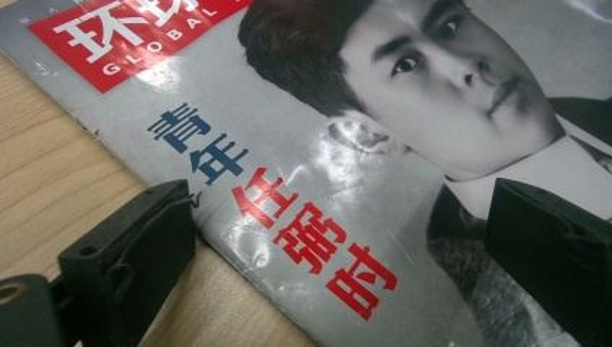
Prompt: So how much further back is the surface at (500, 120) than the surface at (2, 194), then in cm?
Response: 2.5

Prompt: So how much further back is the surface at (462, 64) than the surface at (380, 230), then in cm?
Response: 3.8

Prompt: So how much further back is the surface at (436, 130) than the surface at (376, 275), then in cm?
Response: 2.8

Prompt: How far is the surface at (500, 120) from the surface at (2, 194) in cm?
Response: 18.2

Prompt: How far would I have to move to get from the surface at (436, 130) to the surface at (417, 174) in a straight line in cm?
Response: 2.3

